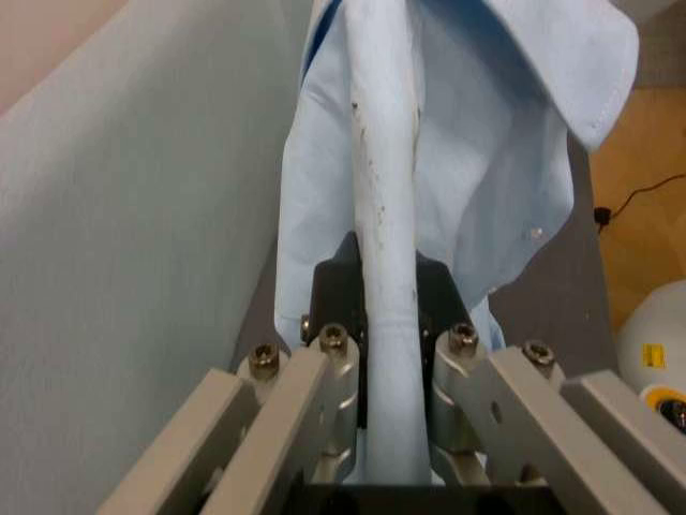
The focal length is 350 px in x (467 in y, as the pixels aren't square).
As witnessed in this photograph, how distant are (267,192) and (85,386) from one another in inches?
15.97

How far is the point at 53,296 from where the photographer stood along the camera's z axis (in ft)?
1.165

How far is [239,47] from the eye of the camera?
2.045ft

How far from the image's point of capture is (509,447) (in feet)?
0.246

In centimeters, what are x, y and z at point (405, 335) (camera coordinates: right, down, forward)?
(1.9, 1.7, 10.2)

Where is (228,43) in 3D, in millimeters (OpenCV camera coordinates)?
(-191, -277, 598)

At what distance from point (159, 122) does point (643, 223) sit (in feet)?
4.230

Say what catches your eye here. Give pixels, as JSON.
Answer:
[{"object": "shirt", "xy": [462, 162]}]

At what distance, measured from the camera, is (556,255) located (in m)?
0.613

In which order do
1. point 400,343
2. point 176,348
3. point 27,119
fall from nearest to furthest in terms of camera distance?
point 400,343 < point 27,119 < point 176,348

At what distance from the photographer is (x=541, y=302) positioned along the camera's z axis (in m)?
0.575

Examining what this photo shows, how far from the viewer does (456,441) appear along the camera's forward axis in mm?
96

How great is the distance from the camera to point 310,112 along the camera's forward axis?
0.521ft

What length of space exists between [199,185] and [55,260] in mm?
217

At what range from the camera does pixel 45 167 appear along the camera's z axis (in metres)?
0.356

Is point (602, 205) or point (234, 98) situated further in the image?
point (602, 205)

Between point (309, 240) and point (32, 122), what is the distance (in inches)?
14.56

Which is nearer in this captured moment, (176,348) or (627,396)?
(627,396)
